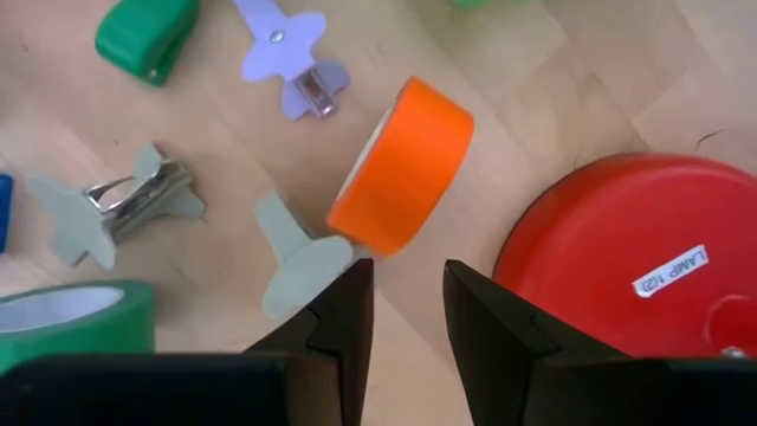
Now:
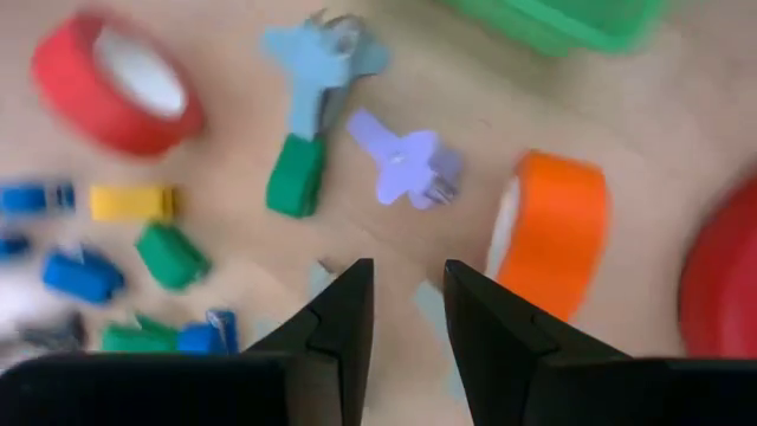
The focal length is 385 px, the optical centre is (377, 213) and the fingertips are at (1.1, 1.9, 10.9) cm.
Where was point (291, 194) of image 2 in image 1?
[131, 44]
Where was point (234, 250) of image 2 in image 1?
[33, 95]
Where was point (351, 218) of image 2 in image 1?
[209, 105]
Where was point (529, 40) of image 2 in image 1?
out of view
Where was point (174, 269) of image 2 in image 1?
out of view
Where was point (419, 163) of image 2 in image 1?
[300, 49]
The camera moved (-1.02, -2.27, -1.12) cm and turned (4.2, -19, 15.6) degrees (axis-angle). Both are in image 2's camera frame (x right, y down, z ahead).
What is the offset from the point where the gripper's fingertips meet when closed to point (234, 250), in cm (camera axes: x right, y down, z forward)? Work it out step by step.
Same point in image 1: (33, 95)
Lens distortion: small
With the camera's turn undone = (33, 95) rotated by (-4.2, 19, -15.6) degrees = (206, 206)
Parallax in y = 206 - 250 = -44 px
Pixels from centre = 206 - 213 = -7 px
Depth = (focal length × move down - pixels from centre × move ahead) / parallax = (385 × (-2.27) - (-7) × (-1.12)) / (-44) = (-873.95 - 7.84) / (-44) = -881.79 / (-44) = 20.0 cm
Right of the camera = (x - centre x) × depth / focal length = (234 - 377) × 20.0 / 385 = -7.4 cm
Down from the camera = (y - centre y) × depth / focal length = (250 - 213) × 20.0 / 385 = 1.9 cm
Offset = (right, down, depth) - fingertips = (-7.4, 1.9, 20.0) - (1.1, 1.9, 10.9) = (-8.5, 0.0, 9.1) cm
Is that point where the fingertips would close? no
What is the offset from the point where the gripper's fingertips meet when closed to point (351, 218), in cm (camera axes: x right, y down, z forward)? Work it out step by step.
Same point in image 1: (209, 105)
Lens distortion: small
With the camera's turn undone = (209, 105) rotated by (-4.2, 19, -15.6) degrees = (330, 171)
Parallax in y = 171 - 218 = -47 px
Pixels from centre = 171 - 213 = -42 px
Depth = (focal length × move down - pixels from centre × move ahead) / parallax = (385 × (-2.27) - (-42) × (-1.12)) / (-47) = (-873.95 - 47.04) / (-47) = -920.99 / (-47) = 19.6 cm
Right of the camera = (x - centre x) × depth / focal length = (351 - 377) × 19.6 / 385 = -1.3 cm
Down from the camera = (y - centre y) × depth / focal length = (218 - 213) × 19.6 / 385 = 0.3 cm
Offset = (right, down, depth) - fingertips = (-1.3, 0.3, 19.6) - (1.1, 1.9, 10.9) = (-2.4, -1.6, 8.7) cm
Is that point where the fingertips would close? no
